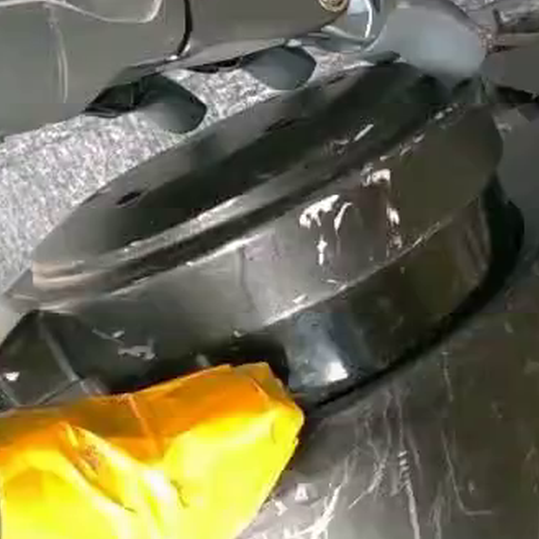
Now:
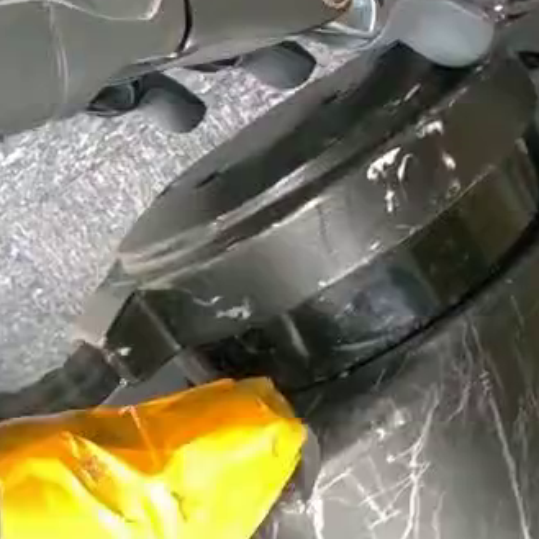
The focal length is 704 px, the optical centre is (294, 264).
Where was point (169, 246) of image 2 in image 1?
[78, 265]
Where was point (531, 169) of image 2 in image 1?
[485, 229]
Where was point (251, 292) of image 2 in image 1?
[157, 332]
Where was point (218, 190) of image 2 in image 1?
[141, 210]
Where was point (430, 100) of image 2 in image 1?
[381, 145]
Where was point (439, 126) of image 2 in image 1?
[387, 176]
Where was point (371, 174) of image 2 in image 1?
[303, 220]
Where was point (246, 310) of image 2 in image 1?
[150, 351]
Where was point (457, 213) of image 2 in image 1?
[398, 270]
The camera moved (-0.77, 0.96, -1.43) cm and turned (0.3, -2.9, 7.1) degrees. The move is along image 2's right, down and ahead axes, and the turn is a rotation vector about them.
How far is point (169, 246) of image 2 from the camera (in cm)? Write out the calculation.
Same point in image 1: (78, 265)
Lens distortion: small
Corrected for the turn = (78, 265) rotated by (-0.3, 2.9, -7.1) degrees = (118, 293)
Shift in x = 118 - 169 = -51 px
Pixels from centre = 118 - 294 = -176 px
Depth = (focal length * move right - pixels from centre * move ahead) / shift = (704 * (-0.77) - (-176) * (-1.43)) / (-51) = (-542.08 - 251.68) / (-51) = -793.76 / (-51) = 15.6 cm
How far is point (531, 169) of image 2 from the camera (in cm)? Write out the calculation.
Same point in image 1: (485, 229)
Lens distortion: small
Corrected for the turn = (485, 229) rotated by (-0.3, 2.9, -7.1) degrees = (518, 206)
Shift in y = 206 - 169 = 37 px
Pixels from centre = 206 - 264 = -58 px
Depth = (focal length * move down - pixels from centre * move ahead) / shift = (704 * 0.96 - (-58) * (-1.43)) / 37 = (675.84 - 82.94) / 37 = 592.9 / 37 = 16.0 cm
